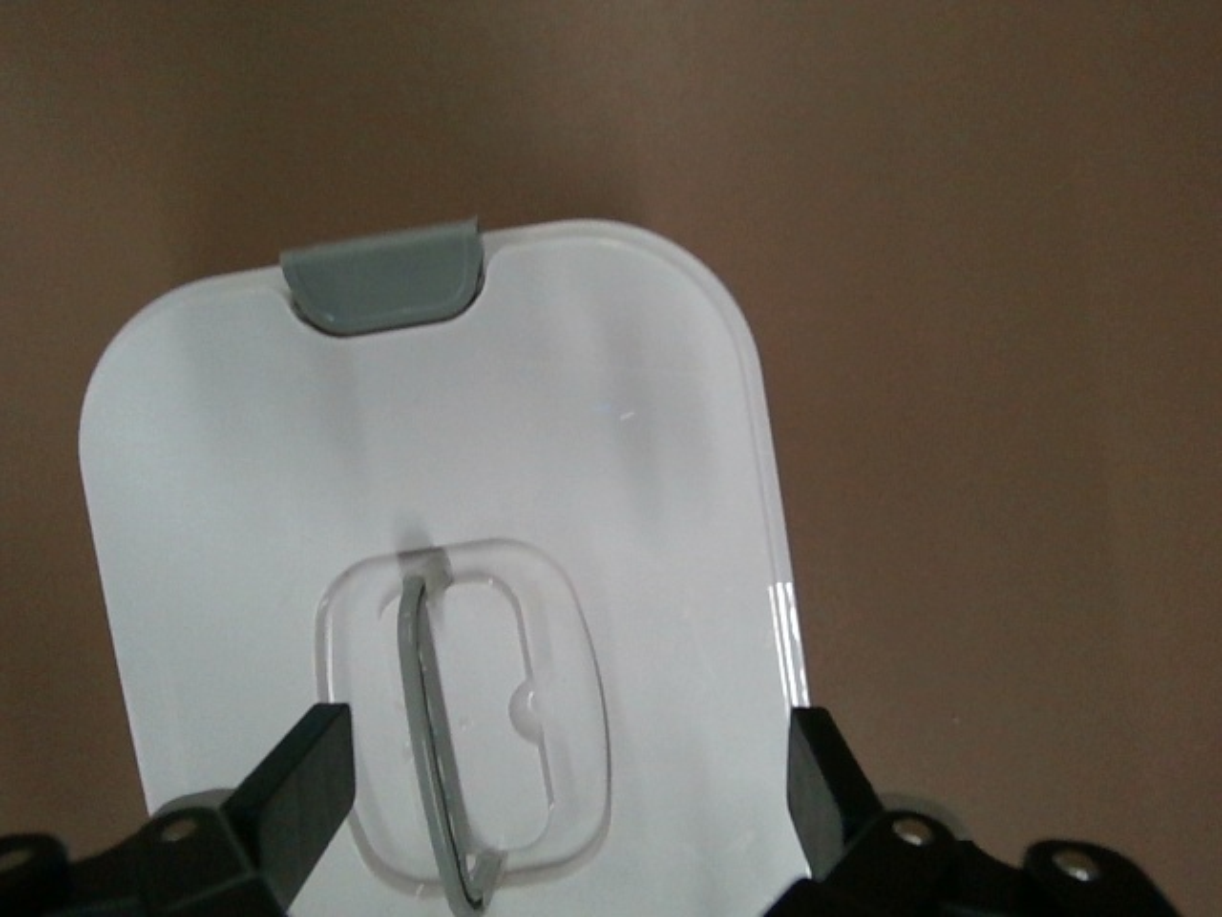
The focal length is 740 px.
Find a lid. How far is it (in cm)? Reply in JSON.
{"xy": [482, 520], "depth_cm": 24.8}
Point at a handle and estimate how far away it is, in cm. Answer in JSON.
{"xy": [468, 887], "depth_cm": 25.6}
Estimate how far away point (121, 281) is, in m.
0.39
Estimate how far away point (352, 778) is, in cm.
15.2
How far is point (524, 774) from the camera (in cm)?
25.8
